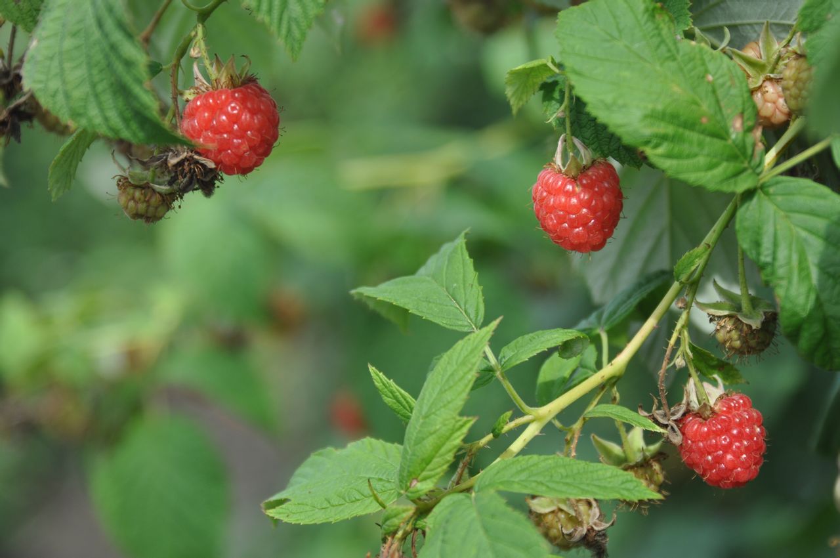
Q1. Need depth of the cluster of berries at (216, 137) from the camera. A rough figure will do. Tell me briefly.
A1. Estimated at 27 cm.

Q2. Need to know if the raspberry at (233, 126) is further from the camera than the green leaf at (563, 479). (yes/no)
A2. Yes

Q3. What depth would a depth sensor at the camera report for the thorny stem at (604, 371)? A rough figure will do. Tell me briefly.
A3. Somewhere near 25 cm.

Q4. What distance is the fruit stalk at (743, 283) from the camera at? A rough figure will do. Tell me briefly.
A4. Roughly 25 cm from the viewpoint.

Q5. From the camera, how far is the unripe green raspberry at (744, 335)? A rough figure will do. Tell me briefly.
A5. Somewhere near 25 cm.

Q6. I'm trying to figure out how much farther back pixel (611, 281) is than pixel (777, 213). Any idea? A rough figure will do. Tell me briefly.
A6. 9 cm behind.

